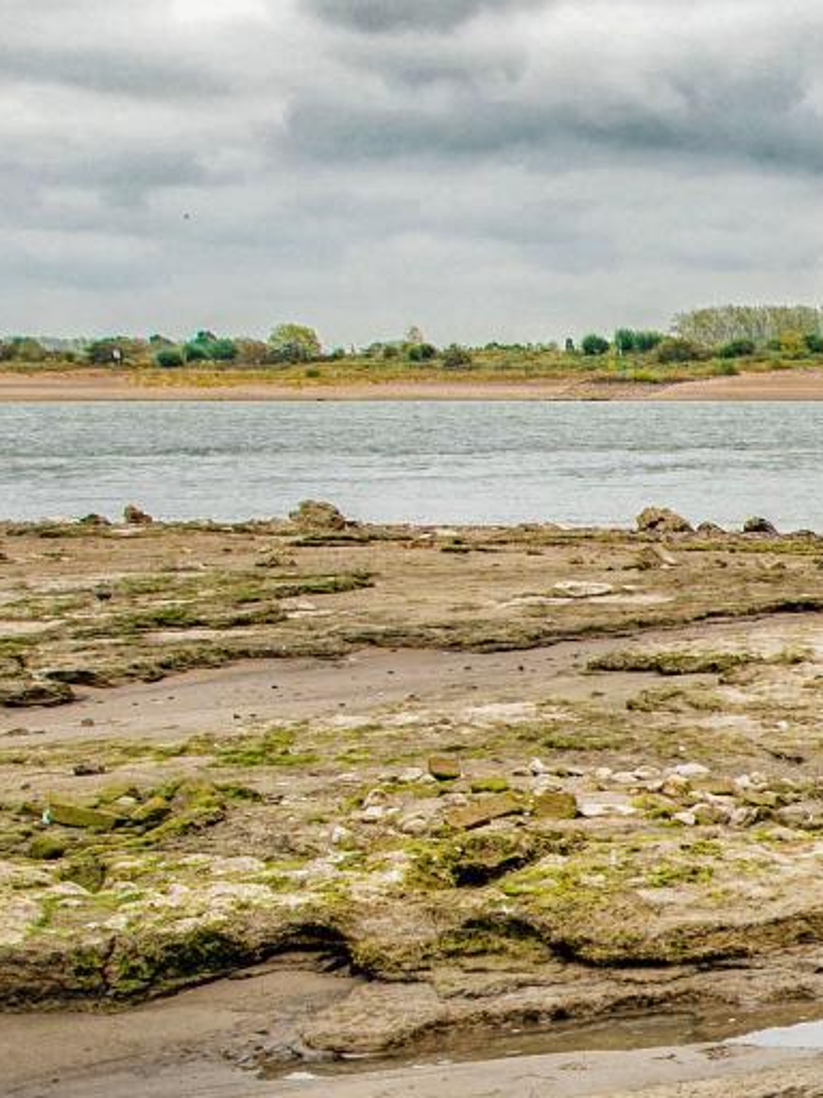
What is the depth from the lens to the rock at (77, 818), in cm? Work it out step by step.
Edges: (40, 812), (124, 821)
Real size parallel to the image plane: about 35.0 cm
Size in pixels = sqrt((124 - 40)^2 + (821 - 812)^2) = 84 px
Focal length: about 1830 px
Depth = focal length * real size / size in pixels = 1830 * 35.0 / 84 = 762.5 cm
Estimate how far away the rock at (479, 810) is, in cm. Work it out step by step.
Edges: (444, 824), (522, 800)
Real size parallel to the image plane: about 32.9 cm
Size in pixels = sqrt((522 - 444)^2 + (824 - 800)^2) = 82 px
Depth = focal length * real size / size in pixels = 1830 * 32.9 / 82 = 734.2 cm
